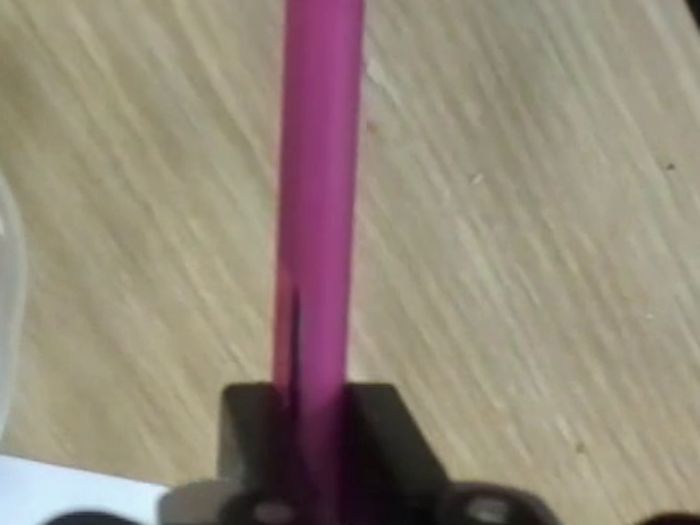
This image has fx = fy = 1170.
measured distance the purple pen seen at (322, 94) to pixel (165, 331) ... 11 cm.
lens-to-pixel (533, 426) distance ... 28 cm.
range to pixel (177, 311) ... 25 cm.
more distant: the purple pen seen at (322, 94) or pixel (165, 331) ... Pixel (165, 331).
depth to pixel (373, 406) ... 16 cm.
